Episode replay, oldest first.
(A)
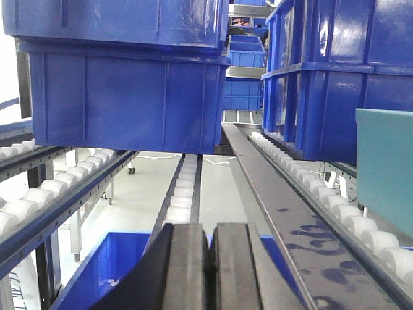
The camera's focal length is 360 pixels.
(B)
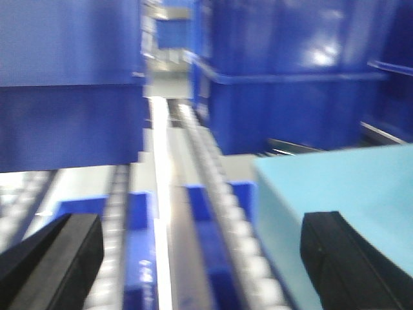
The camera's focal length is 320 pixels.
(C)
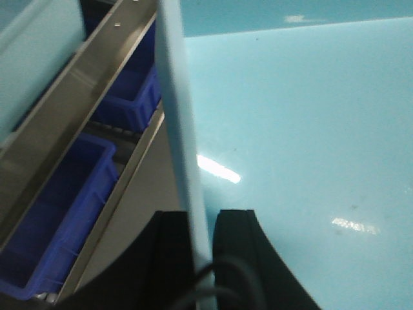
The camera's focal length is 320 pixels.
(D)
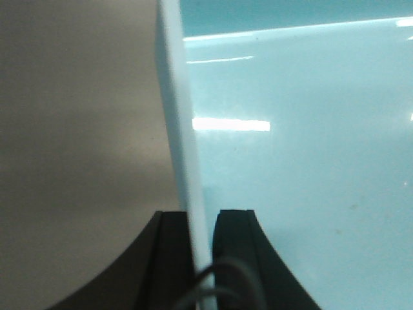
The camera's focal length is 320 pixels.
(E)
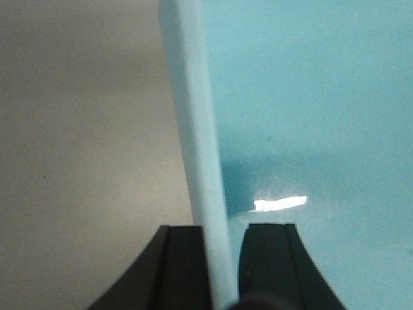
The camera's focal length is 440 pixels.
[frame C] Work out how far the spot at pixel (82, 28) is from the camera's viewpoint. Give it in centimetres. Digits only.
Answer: 40.9
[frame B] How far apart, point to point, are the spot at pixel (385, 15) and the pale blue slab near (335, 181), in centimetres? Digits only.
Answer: 40.5
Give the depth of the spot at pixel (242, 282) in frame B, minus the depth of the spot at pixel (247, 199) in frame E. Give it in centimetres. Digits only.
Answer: 16.1
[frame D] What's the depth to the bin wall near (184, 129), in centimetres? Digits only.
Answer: 10.0
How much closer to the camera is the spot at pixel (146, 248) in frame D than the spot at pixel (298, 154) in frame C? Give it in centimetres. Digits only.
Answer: 10.1
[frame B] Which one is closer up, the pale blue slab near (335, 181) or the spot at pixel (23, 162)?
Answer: pale blue slab near (335, 181)
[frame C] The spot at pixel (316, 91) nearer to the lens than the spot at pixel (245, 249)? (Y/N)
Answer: N
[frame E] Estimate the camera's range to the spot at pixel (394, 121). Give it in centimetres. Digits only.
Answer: 19.6
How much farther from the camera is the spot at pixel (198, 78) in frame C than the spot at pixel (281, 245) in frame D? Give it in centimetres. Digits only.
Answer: 3.1
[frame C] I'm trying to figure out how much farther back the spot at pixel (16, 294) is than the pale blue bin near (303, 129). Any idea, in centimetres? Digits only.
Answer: 41.1
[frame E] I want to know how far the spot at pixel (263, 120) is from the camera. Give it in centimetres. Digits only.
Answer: 18.6
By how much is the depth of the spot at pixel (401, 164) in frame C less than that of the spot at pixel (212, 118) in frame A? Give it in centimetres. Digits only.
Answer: 43.0
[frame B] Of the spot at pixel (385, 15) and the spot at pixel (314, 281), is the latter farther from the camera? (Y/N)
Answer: N
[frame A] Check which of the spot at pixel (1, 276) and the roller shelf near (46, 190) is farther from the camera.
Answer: roller shelf near (46, 190)
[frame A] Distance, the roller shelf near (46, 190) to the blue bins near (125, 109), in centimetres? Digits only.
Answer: 21.9
